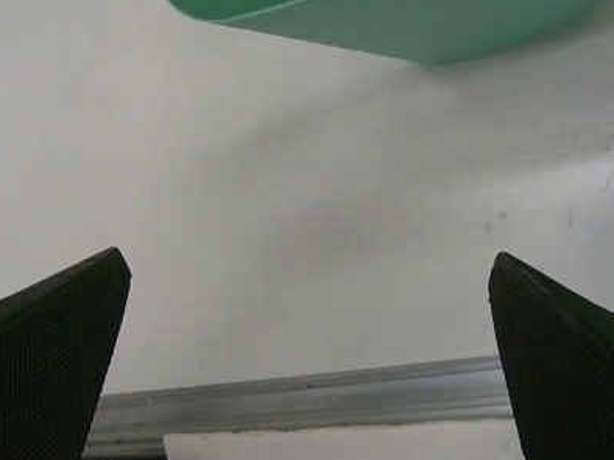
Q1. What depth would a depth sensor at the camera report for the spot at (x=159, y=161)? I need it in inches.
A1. 25.9

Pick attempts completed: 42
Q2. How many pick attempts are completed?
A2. 42 pick attempts

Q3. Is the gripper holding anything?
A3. No, there is nothing between its open fingers.

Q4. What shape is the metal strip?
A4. Long and straight

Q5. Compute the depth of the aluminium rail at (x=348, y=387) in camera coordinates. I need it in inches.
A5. 22.2

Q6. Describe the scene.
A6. The camera looks down at a pale, slightly marked surface with a grey metal rail running along its lower edge. Part of a green object shows at the top. Two dark, textured gripper fingers come in from the left and right sides.

